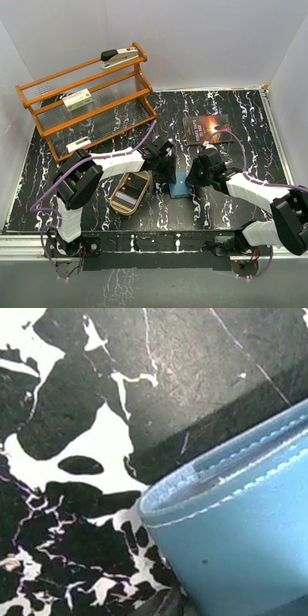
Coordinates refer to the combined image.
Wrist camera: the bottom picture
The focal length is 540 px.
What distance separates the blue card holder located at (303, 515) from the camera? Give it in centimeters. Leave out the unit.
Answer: 12.9
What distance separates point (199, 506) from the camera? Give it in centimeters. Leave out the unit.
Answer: 12.2
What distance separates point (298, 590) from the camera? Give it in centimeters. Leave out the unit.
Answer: 13.8
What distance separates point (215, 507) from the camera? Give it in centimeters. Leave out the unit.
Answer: 12.2
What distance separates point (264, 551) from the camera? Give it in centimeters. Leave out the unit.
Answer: 13.0
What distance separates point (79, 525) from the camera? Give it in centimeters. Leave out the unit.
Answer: 13.6
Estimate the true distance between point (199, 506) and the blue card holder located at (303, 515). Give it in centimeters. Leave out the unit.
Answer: 2.7
